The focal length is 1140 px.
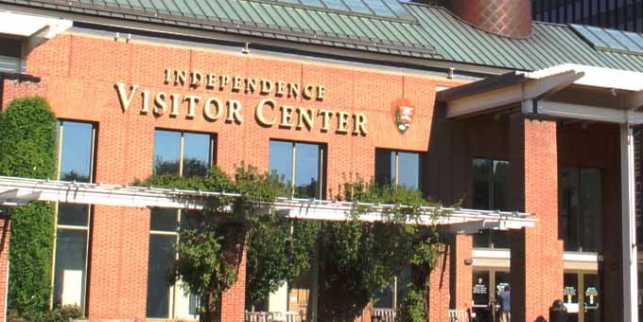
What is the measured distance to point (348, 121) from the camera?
34.2m

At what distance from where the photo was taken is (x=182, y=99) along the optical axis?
105ft

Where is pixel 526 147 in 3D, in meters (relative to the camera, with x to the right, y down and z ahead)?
(5.98, -0.40, 33.28)

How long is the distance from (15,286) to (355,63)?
12238 mm

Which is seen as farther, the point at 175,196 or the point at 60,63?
the point at 60,63

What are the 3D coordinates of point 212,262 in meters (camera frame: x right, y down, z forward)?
(-2.43, 2.26, 25.58)

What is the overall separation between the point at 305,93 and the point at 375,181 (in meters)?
3.58

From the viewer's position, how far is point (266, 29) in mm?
33573

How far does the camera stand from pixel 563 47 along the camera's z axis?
4059 cm

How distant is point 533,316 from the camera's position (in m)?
32.6

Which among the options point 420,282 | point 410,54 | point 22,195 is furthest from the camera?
point 410,54

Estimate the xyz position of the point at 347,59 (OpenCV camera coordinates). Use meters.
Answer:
(0.79, -3.10, 34.80)

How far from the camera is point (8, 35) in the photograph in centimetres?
2953

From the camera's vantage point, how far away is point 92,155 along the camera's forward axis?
31.2 meters

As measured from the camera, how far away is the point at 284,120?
33.4 metres

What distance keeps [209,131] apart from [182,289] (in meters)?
4.60

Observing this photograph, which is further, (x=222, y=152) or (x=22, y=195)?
(x=222, y=152)

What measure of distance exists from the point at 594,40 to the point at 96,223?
20572 millimetres

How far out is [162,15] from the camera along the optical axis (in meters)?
32.4

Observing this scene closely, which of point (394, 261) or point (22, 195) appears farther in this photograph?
point (394, 261)

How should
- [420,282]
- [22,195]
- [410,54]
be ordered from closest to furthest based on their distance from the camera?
[22,195] → [420,282] → [410,54]

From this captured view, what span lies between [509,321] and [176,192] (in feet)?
46.6

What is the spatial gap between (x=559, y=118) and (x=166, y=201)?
14078 mm
